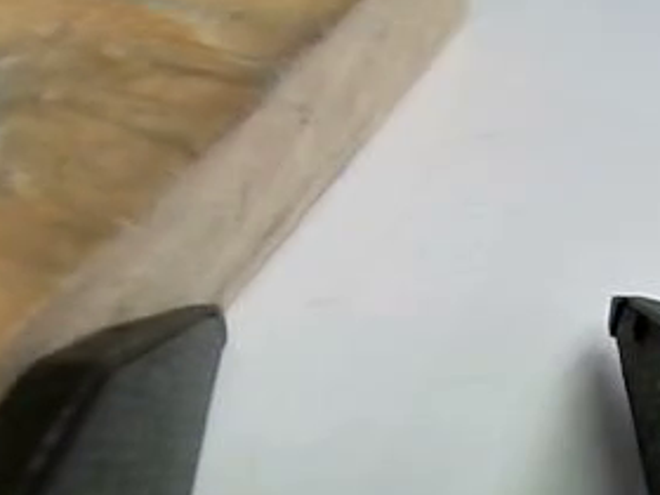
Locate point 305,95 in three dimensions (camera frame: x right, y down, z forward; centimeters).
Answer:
(-0.4, -2.5, 12.1)

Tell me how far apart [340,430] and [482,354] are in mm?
24

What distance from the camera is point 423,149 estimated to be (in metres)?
0.138

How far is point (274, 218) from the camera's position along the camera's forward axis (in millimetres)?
123

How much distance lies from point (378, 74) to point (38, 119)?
60 millimetres

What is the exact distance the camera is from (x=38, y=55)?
0.415 feet

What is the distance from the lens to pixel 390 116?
14.7 centimetres

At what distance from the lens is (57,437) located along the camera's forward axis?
6.7 cm

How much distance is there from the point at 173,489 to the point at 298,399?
2.6cm

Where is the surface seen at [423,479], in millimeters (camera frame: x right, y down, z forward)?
(13, 31, 95)

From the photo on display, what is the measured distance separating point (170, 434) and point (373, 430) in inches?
1.16

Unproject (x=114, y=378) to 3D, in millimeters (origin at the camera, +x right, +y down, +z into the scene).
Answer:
(-20, 13, 74)

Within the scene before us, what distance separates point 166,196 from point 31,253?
0.68 inches

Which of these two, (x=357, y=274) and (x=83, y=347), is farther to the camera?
(x=357, y=274)

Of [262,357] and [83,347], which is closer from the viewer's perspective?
[83,347]

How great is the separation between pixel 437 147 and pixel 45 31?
71 mm

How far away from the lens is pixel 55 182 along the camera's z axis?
10.4 centimetres

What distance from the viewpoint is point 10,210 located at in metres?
0.101

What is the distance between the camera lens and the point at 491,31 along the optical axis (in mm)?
162

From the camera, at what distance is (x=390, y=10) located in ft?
0.454
